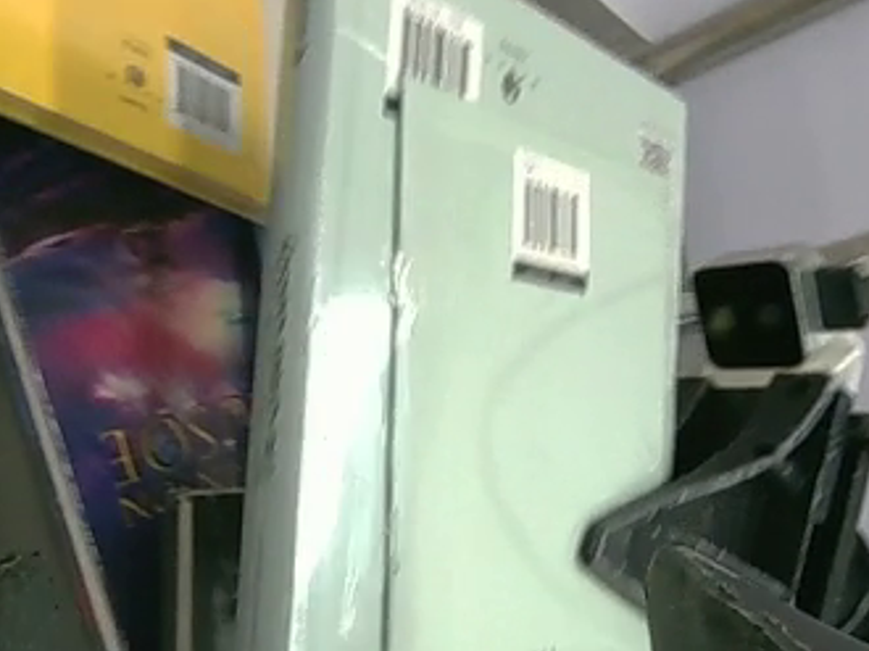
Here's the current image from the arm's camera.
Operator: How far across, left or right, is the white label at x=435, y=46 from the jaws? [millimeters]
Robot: About 20mm to the right.
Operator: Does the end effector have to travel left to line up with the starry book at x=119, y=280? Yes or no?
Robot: Yes
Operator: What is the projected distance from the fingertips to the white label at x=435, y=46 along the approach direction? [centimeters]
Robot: 14.9cm forward.
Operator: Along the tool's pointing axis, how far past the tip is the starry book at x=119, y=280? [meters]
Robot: It's 0.209m.
